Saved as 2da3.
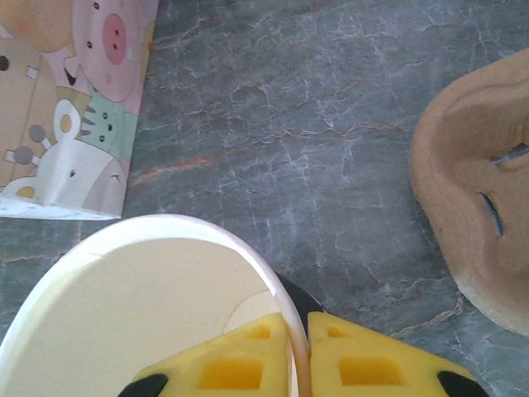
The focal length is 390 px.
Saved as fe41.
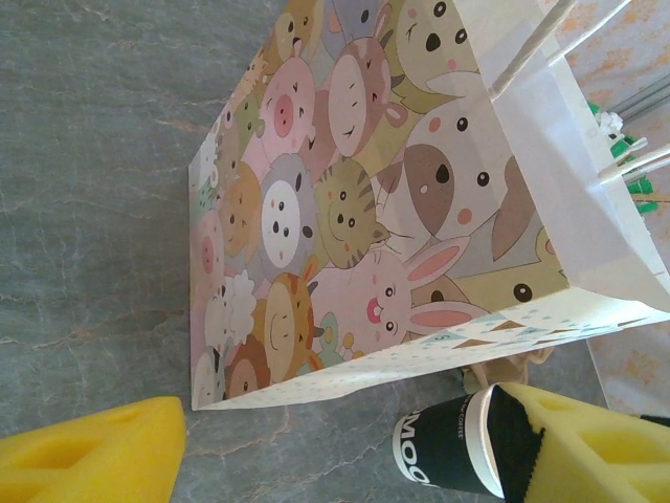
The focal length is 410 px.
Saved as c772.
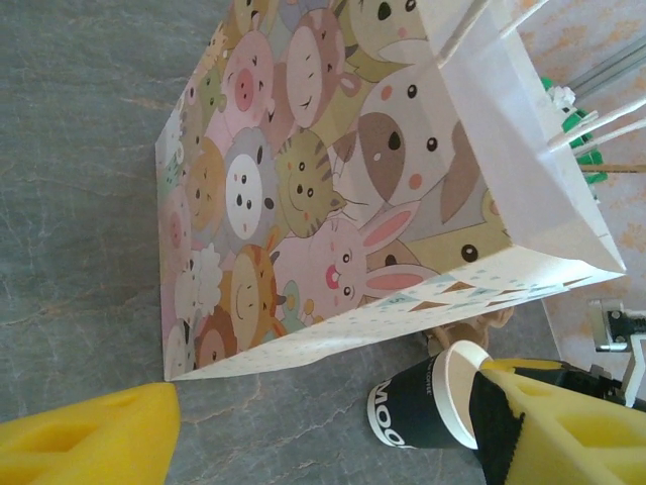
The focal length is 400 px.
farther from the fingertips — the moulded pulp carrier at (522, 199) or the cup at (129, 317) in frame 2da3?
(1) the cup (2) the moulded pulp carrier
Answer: 2
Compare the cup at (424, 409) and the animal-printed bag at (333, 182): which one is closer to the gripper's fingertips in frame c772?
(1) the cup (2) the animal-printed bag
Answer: 2
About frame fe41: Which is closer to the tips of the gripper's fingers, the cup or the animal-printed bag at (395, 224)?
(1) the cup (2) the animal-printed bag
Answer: 2
